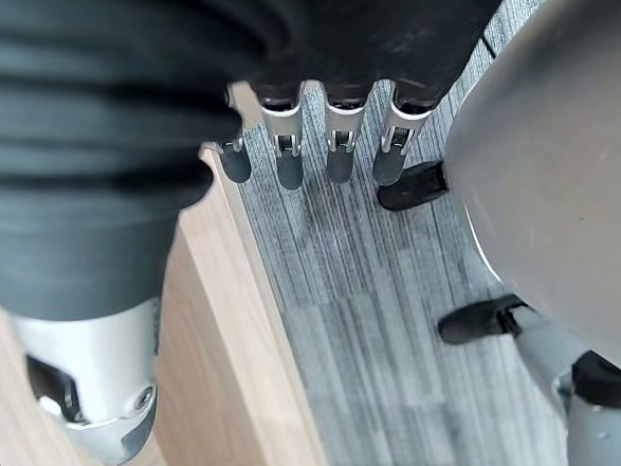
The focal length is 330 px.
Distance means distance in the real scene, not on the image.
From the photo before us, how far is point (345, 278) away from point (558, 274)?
20.82 inches

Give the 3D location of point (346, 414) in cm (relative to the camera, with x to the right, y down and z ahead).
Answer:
(7.4, 37.4, 67.4)

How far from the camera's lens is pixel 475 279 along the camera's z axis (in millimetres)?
607

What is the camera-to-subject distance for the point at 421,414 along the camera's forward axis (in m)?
0.654

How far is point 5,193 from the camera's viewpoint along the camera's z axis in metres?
0.046

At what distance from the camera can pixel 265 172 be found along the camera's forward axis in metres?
0.618

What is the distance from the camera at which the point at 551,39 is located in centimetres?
9.7

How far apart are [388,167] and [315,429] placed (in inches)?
26.57

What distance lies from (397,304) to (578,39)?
0.579 meters

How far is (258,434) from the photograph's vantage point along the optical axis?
0.622 m

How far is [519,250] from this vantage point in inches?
4.86

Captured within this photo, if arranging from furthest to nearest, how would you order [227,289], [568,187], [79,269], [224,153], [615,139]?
1. [227,289]
2. [224,153]
3. [568,187]
4. [615,139]
5. [79,269]

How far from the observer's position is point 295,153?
152 millimetres

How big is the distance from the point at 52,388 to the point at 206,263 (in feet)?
1.740

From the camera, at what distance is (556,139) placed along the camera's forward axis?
96mm

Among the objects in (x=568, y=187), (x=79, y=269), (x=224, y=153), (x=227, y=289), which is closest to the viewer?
(x=79, y=269)

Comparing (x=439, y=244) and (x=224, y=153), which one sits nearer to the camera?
(x=224, y=153)

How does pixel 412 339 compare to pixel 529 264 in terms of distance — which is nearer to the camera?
pixel 529 264

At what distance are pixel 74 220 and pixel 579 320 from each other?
138 millimetres

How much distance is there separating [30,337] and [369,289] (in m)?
0.602

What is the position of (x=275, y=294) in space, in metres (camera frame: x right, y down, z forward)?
(-0.070, 0.123, 0.652)

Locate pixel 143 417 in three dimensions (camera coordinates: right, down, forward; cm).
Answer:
(-4.2, 4.6, 7.8)

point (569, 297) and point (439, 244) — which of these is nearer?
point (569, 297)
